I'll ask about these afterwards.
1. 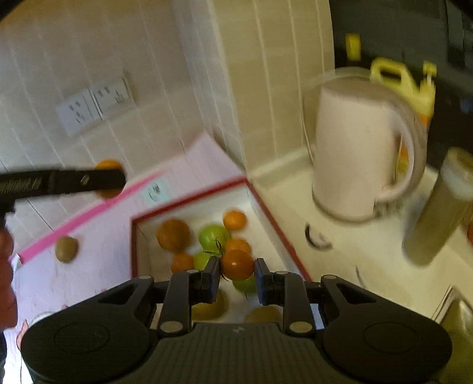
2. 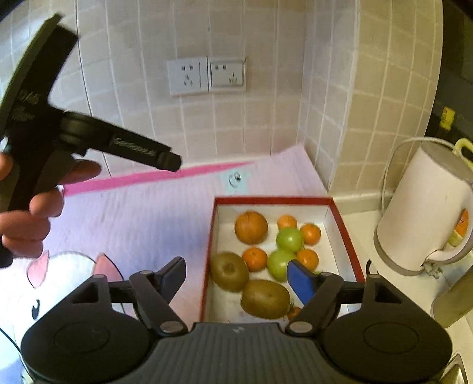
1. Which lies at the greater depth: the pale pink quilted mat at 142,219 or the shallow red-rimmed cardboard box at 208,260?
the pale pink quilted mat
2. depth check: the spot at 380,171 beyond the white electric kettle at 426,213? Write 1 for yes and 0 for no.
1
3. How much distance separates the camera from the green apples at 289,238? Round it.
35 centimetres
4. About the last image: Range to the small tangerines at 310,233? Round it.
38 centimetres
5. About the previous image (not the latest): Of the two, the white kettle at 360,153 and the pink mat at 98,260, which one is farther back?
the pink mat
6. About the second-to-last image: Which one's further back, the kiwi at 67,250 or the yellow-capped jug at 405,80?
the kiwi
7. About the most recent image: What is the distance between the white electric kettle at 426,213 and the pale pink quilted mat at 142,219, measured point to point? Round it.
55 centimetres
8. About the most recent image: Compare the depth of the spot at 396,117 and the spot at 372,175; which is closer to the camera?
the spot at 396,117
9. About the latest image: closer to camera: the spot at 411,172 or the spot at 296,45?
the spot at 411,172
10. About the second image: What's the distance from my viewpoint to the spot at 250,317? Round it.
29 centimetres
